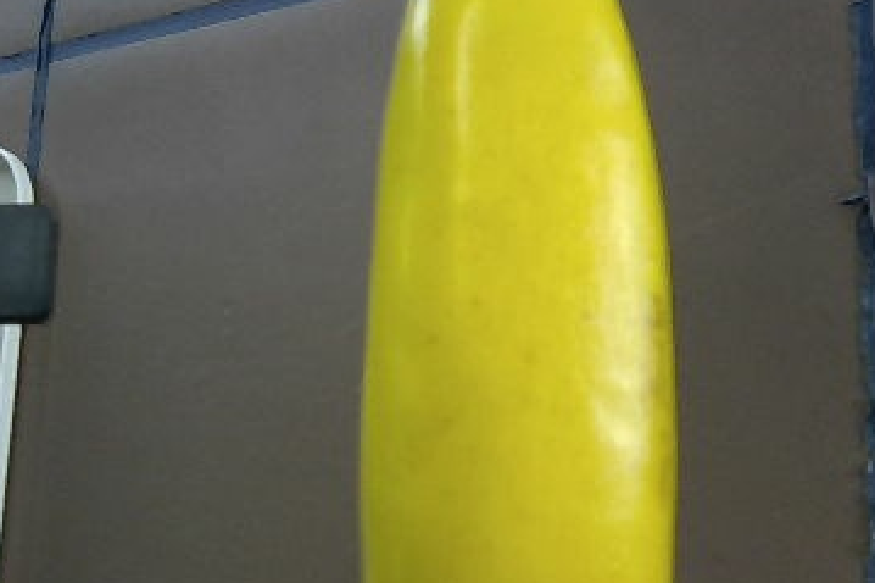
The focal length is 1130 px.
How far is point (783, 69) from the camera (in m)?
0.362
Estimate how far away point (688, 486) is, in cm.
35.6
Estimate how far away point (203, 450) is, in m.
0.474
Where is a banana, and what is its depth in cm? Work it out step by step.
Position in the image: (522, 379)
Edges: (366, 357), (671, 357)
Size in the image = 671 − 366 = 305 px
Physical size ≈ 3.6 cm
Distance from the camera = focal length × physical size / size in the image = 1130 × 3.6 / 305 = 13.3 cm
